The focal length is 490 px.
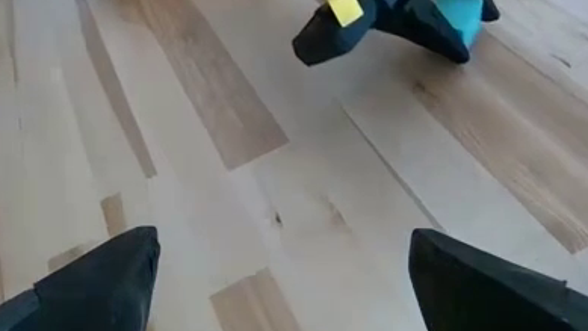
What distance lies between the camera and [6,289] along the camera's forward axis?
0.969 ft

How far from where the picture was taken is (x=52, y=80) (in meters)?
0.417

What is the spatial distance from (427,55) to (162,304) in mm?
251

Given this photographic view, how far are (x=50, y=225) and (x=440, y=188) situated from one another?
255 mm

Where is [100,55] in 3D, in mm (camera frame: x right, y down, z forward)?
(-177, -101, 429)

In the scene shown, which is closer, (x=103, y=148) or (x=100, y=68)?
(x=103, y=148)

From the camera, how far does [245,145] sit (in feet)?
1.110

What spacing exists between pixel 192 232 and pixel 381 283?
117mm

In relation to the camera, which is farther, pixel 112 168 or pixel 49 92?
pixel 49 92

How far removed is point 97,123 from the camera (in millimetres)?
374

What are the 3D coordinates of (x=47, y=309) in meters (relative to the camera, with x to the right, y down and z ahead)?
(-0.034, 0.020, 0.064)

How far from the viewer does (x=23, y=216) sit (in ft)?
1.078

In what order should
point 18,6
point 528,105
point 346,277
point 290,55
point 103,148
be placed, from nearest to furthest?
point 346,277 < point 528,105 < point 103,148 < point 290,55 < point 18,6

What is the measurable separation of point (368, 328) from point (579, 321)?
19.8 centimetres

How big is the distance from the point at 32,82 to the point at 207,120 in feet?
0.622

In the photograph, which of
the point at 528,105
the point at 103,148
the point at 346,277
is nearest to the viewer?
the point at 346,277

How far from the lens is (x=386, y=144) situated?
0.323m

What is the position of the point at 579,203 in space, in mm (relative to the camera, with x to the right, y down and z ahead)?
(153, 20, 282)

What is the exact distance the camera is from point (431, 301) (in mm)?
98

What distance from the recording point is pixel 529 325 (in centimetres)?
7.1

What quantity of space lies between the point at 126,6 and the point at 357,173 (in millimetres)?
303

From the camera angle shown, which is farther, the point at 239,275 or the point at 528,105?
the point at 528,105

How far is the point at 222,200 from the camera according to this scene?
0.314 metres
